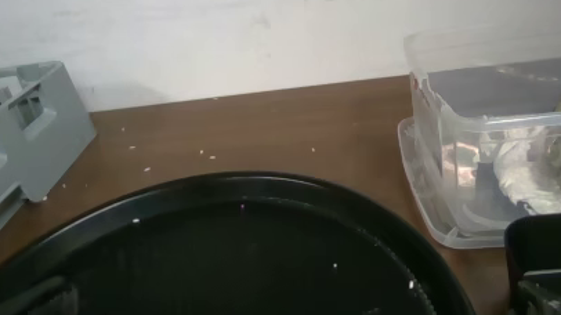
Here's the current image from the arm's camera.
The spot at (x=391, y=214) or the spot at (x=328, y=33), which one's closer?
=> spot at (x=391, y=214)
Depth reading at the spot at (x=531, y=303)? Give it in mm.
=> 86
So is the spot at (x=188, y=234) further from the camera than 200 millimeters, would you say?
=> yes
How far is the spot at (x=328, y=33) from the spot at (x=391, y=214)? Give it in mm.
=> 322
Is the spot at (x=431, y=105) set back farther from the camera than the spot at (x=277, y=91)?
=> no
